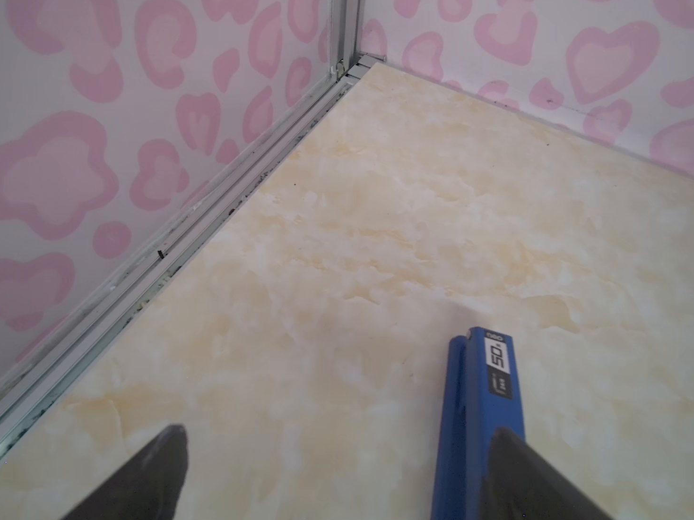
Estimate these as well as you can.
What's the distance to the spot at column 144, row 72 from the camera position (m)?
0.240 m.
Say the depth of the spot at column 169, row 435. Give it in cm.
8.5 cm.
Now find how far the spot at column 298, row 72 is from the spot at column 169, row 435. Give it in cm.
41.9 cm.
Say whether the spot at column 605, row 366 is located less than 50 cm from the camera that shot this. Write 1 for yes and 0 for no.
1
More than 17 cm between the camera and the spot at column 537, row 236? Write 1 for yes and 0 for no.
1
